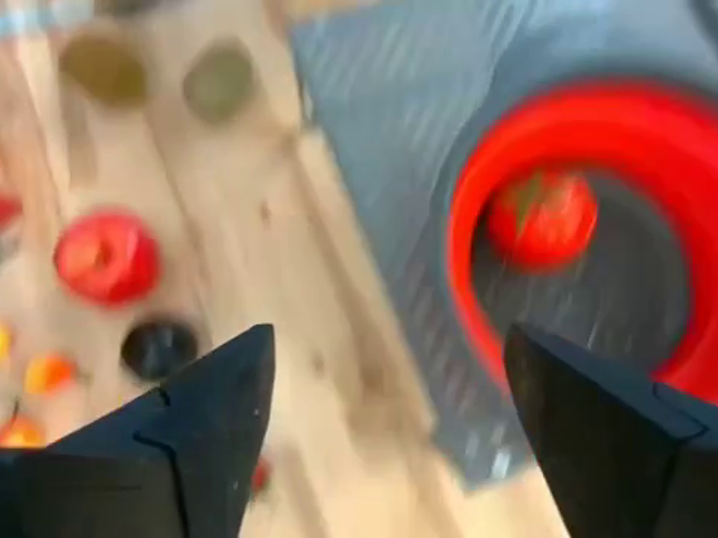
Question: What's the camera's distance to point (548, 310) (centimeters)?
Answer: 27.6 centimeters

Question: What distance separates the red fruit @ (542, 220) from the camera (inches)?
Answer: 10.2 inches

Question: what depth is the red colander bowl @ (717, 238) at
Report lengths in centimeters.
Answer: 26.8 centimeters

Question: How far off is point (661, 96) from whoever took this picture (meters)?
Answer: 0.253 meters

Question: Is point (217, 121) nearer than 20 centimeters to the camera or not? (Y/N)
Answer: N

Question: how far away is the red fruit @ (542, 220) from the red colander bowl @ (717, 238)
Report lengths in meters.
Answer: 0.101 meters

